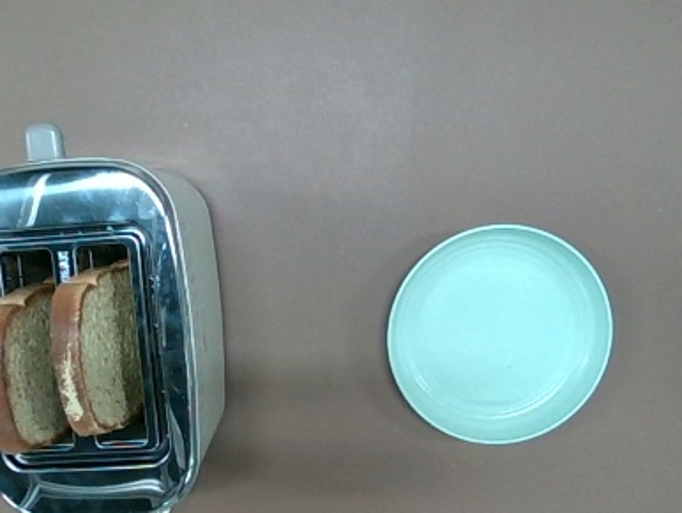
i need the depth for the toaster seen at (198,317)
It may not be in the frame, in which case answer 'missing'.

49.2 cm or so.

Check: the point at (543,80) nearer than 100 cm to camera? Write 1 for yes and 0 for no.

1

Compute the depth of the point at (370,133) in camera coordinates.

About 62.0 cm from the camera.

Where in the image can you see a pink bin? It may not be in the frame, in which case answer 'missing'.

missing

